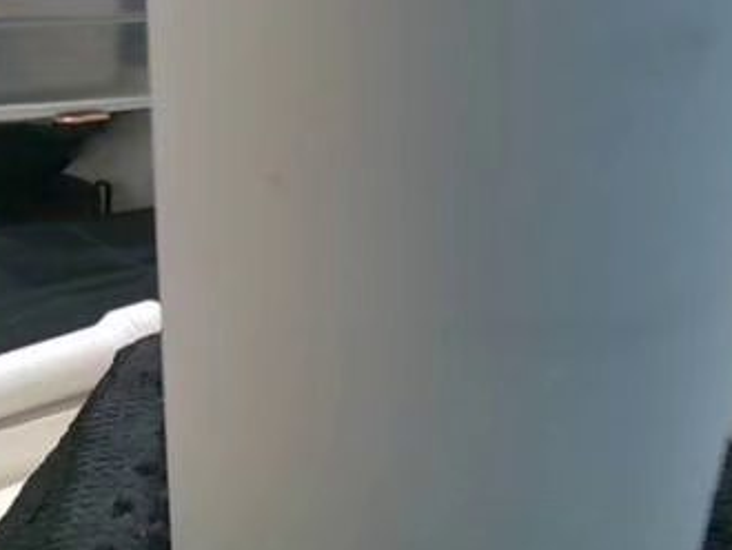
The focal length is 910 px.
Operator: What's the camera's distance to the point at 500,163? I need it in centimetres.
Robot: ~5.5 centimetres
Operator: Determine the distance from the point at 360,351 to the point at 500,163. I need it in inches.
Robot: ~0.6 inches
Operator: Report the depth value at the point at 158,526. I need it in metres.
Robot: ~0.062 metres
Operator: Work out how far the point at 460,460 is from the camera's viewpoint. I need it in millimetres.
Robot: ~61 millimetres
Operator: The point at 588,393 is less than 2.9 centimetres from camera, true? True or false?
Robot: False
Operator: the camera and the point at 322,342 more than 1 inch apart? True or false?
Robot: True
